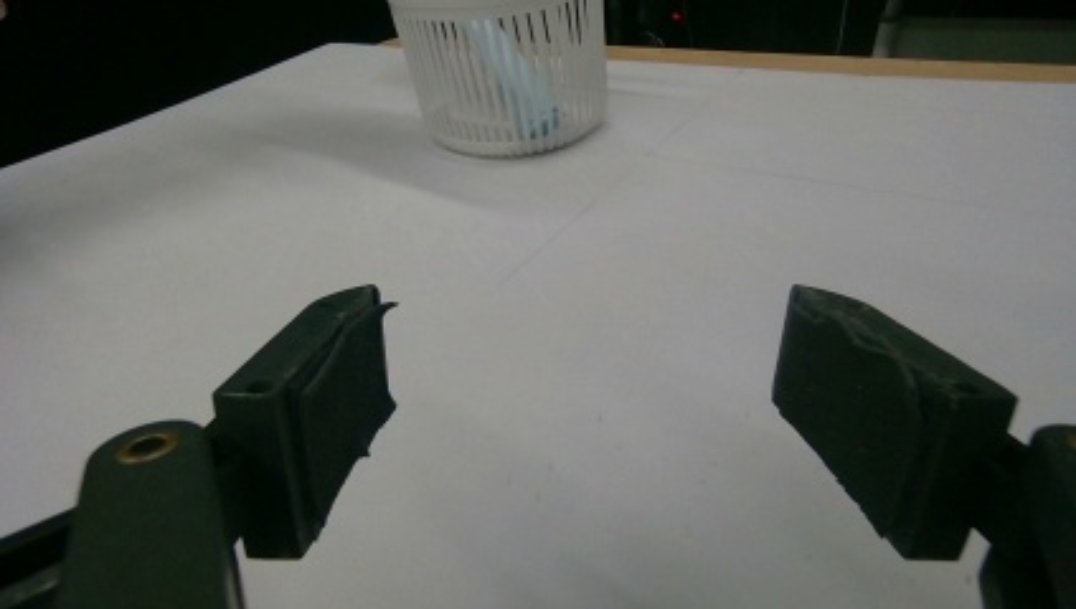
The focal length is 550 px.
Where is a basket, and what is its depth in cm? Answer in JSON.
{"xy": [506, 57], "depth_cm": 29.2}
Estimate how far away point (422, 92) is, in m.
0.34
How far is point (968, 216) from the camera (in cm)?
22.5
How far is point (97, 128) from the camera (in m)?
0.63
